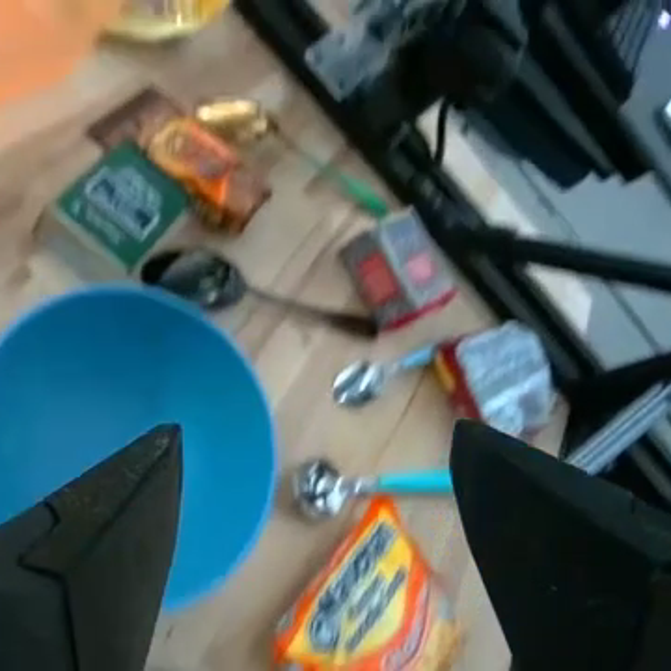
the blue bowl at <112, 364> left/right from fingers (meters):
left 0.092
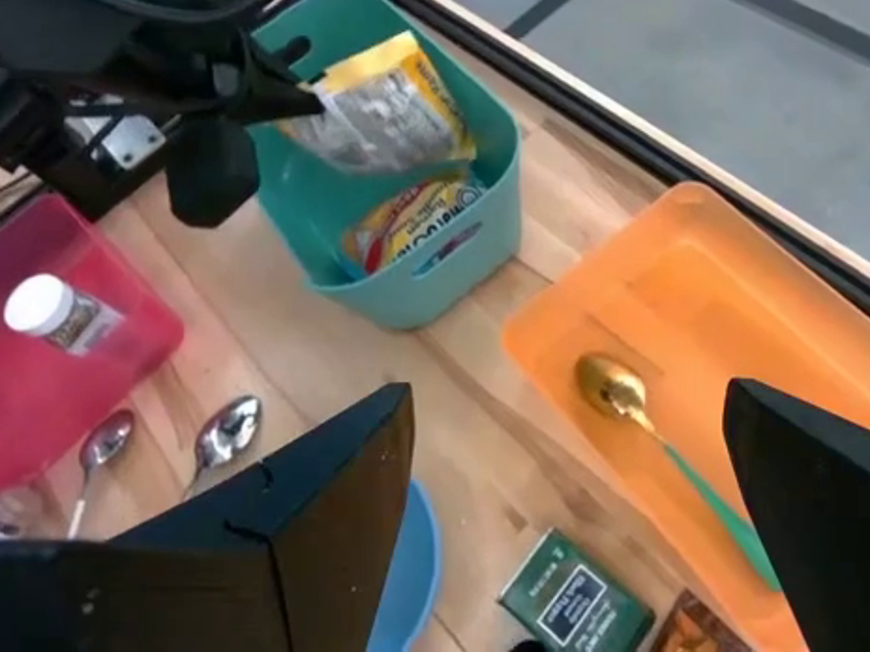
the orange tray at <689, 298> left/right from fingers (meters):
right 0.115
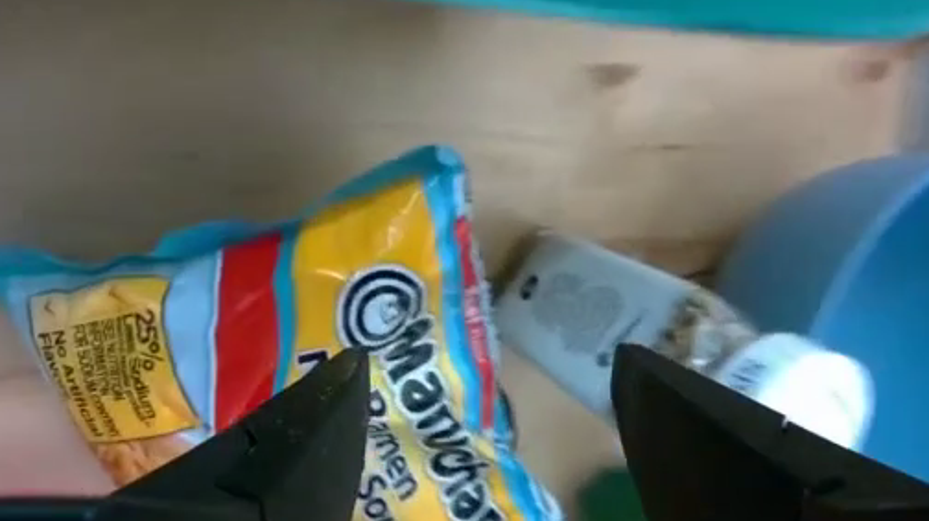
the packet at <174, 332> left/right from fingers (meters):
left 0.069
